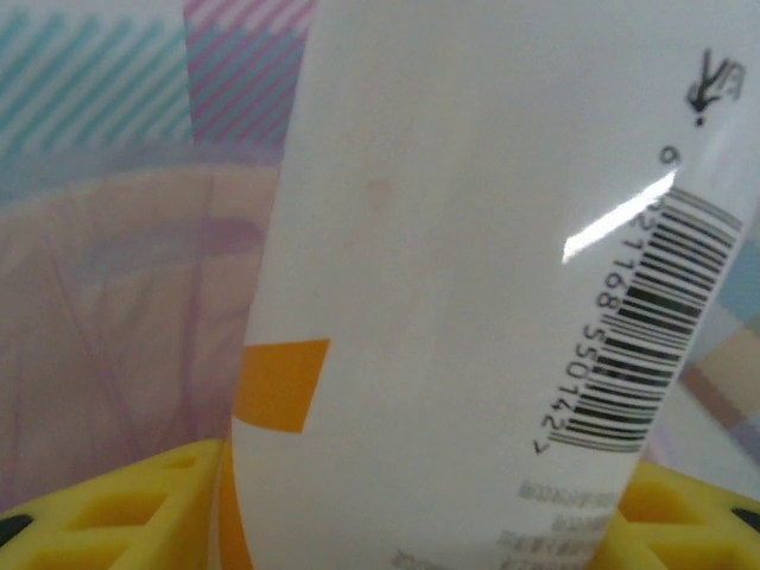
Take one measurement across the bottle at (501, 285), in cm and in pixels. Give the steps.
Actual size ≈ 6.2 cm
Edge pixels: (258, 285), (721, 285)
Size in pixels = 721 - 258 = 463 px
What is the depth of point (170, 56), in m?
0.217
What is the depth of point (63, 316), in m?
0.213
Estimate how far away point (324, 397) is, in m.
0.060
